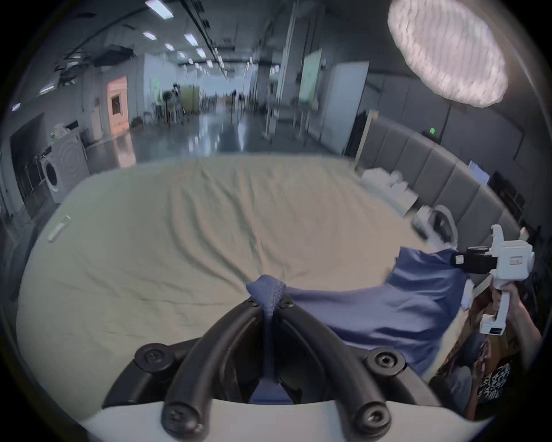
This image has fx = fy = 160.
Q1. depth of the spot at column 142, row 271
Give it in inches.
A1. 11.0 inches.

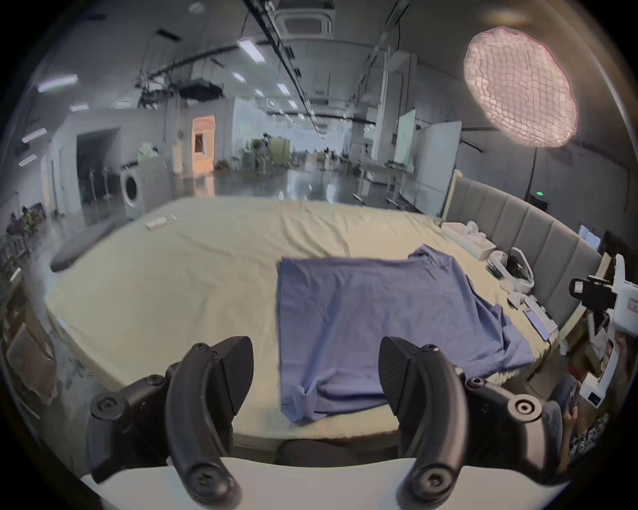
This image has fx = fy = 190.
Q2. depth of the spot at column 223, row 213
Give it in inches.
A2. 28.1 inches.

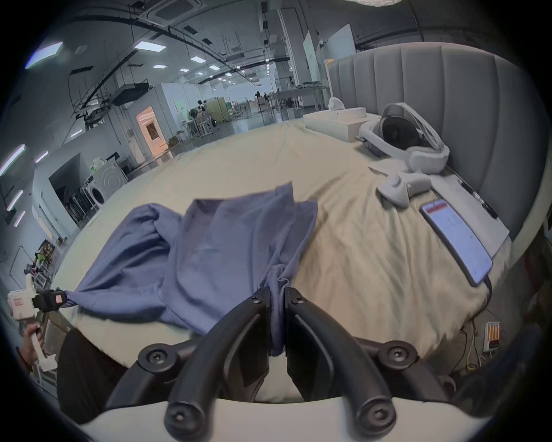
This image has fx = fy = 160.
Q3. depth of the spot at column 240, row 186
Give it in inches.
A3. 14.3 inches.

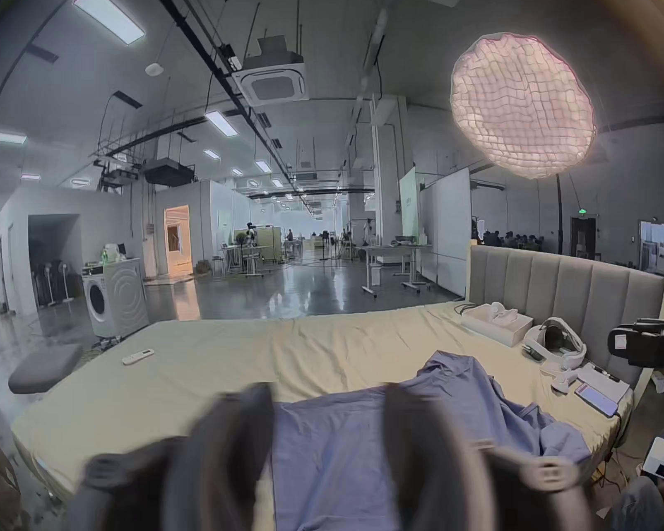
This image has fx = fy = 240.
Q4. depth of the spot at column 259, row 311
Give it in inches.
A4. 117.5 inches.

